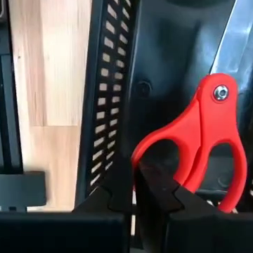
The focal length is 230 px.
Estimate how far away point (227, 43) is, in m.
0.133
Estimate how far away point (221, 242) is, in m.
0.036
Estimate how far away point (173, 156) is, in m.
0.151
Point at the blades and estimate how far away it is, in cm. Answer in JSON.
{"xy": [234, 42], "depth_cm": 13.3}
